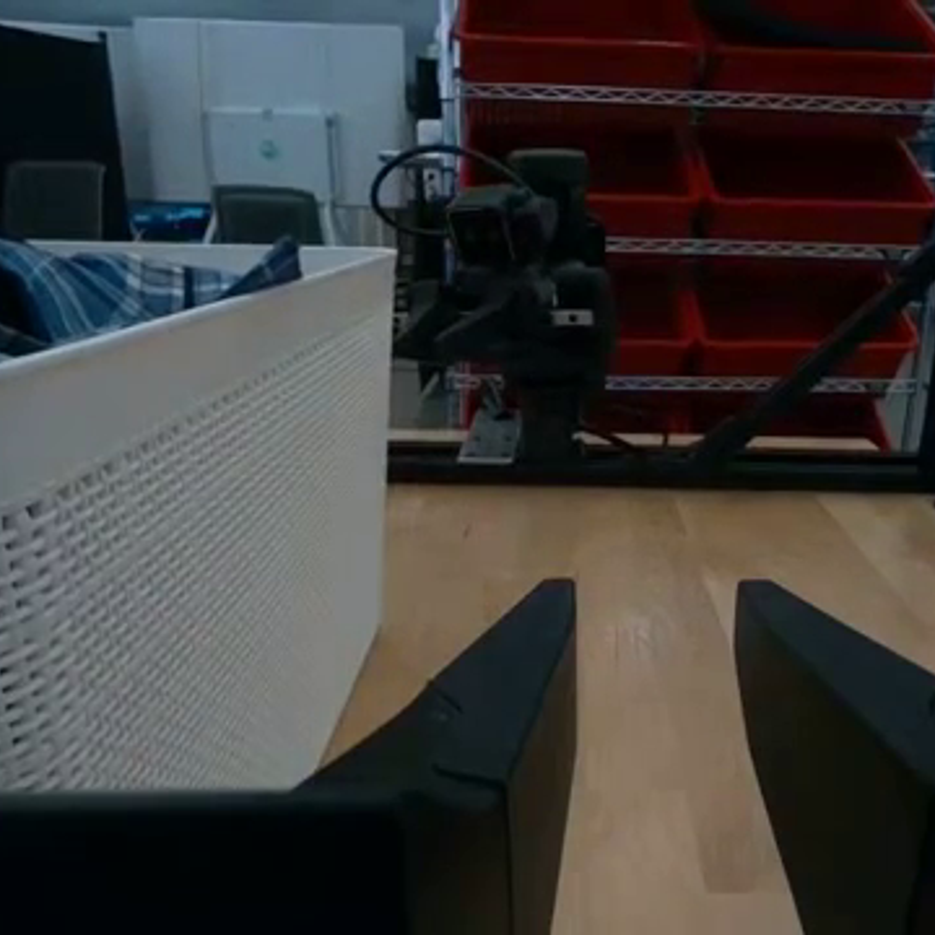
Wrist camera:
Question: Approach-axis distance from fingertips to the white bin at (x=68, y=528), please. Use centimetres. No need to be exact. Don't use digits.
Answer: five centimetres

